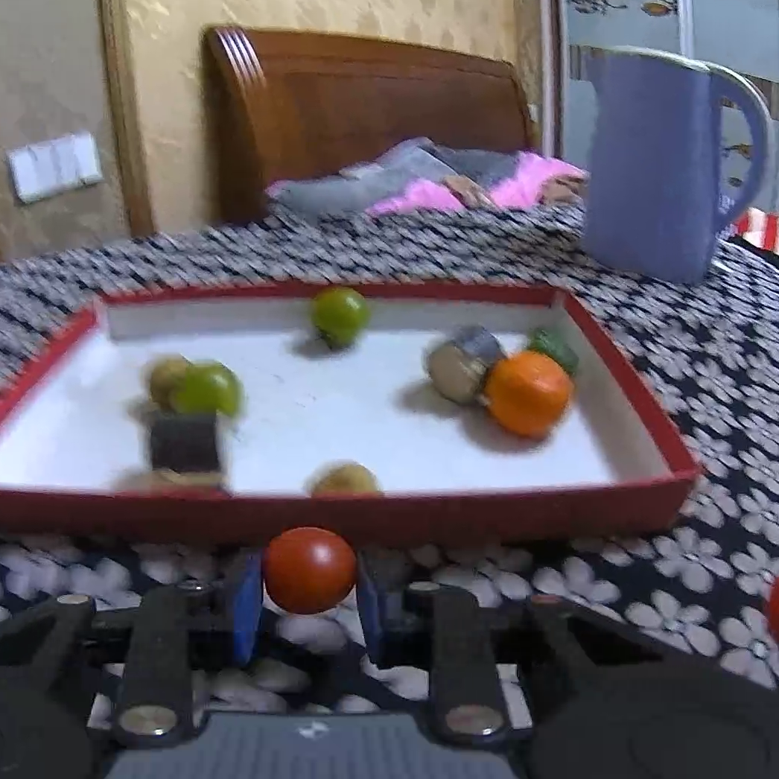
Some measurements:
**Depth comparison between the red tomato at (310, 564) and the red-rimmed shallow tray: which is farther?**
Comparing how far the red tomato at (310, 564) and the red-rimmed shallow tray are from the camera, the farther is the red-rimmed shallow tray.

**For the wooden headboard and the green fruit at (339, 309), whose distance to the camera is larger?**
Checking the wooden headboard against the green fruit at (339, 309), the farther from the camera turns out to be the wooden headboard.

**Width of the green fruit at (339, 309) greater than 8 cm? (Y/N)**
N.

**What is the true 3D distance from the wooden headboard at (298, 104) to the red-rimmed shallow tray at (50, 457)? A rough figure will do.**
From the wooden headboard at (298, 104) to the red-rimmed shallow tray at (50, 457) it is 123 cm.

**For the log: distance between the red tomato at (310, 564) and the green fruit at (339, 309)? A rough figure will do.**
The direct distance between the red tomato at (310, 564) and the green fruit at (339, 309) works out to 22 cm.

